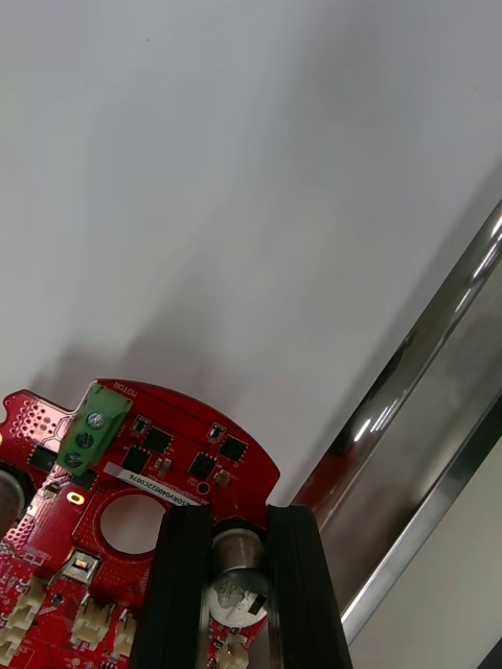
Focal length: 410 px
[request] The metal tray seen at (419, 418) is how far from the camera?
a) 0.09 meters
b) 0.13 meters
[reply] b
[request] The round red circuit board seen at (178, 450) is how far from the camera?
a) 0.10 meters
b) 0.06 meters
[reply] a
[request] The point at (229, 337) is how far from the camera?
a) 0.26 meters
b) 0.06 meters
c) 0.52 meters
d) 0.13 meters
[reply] d
